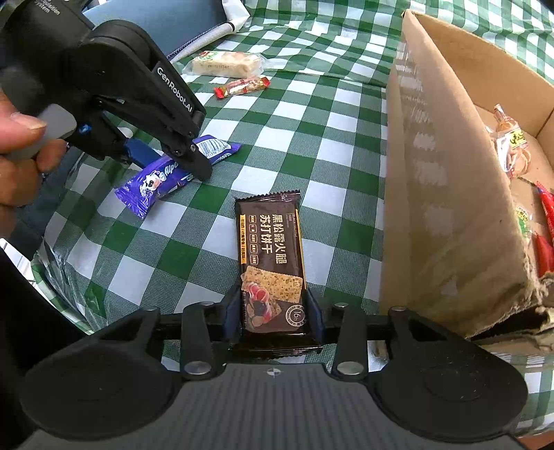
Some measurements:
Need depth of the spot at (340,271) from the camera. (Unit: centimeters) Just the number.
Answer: 18.0
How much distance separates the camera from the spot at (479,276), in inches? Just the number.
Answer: 2.4
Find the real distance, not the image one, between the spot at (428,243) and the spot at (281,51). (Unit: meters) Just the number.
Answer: 0.397
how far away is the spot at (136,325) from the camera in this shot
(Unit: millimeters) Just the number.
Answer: 77
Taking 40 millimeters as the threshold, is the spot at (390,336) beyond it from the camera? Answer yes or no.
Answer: yes
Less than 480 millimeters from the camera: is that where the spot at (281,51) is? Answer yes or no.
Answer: yes
